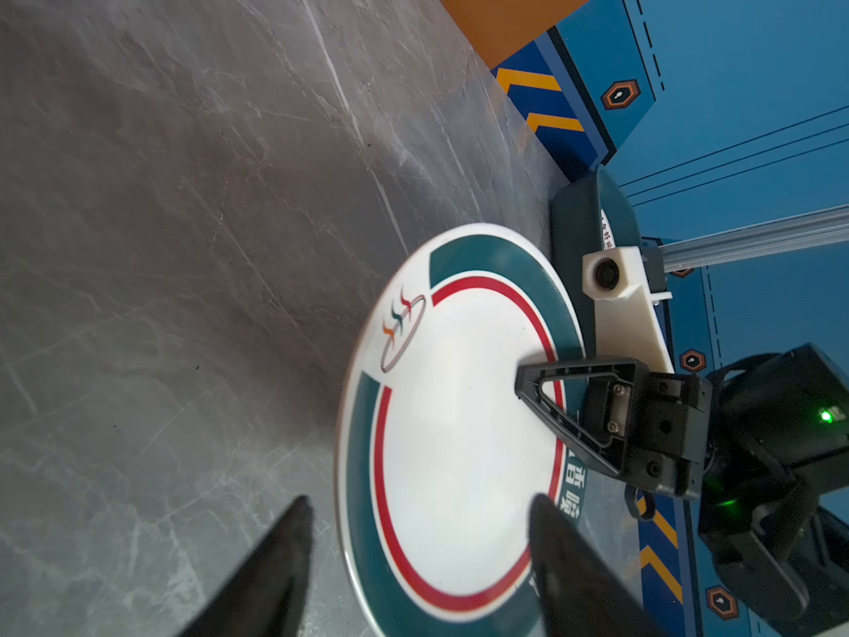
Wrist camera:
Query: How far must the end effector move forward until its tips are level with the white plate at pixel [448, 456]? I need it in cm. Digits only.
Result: 5.6
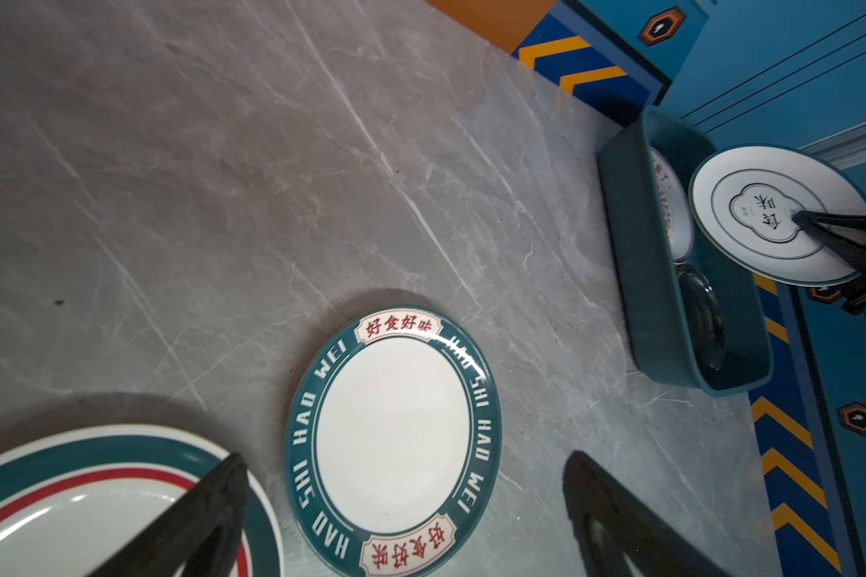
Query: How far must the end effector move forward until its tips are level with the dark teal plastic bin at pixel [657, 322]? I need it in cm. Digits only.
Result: 26.7
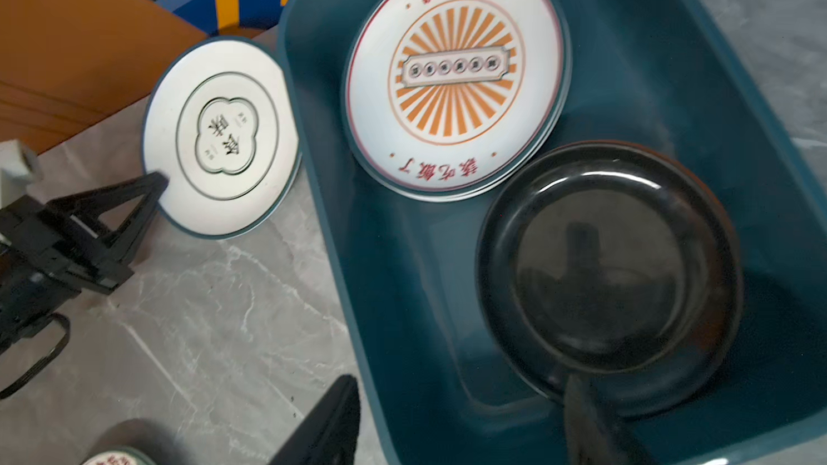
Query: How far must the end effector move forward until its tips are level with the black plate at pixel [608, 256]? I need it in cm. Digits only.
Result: 12.9
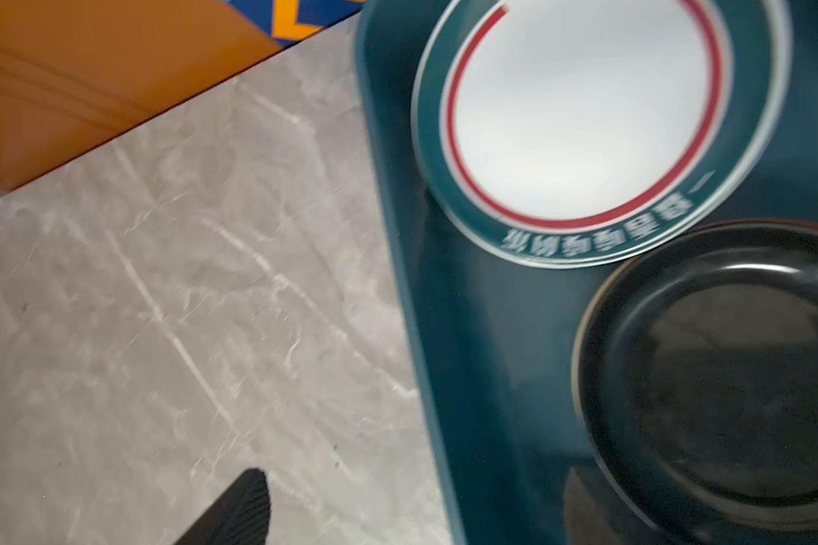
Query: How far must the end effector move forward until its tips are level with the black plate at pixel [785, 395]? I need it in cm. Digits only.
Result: 8.1
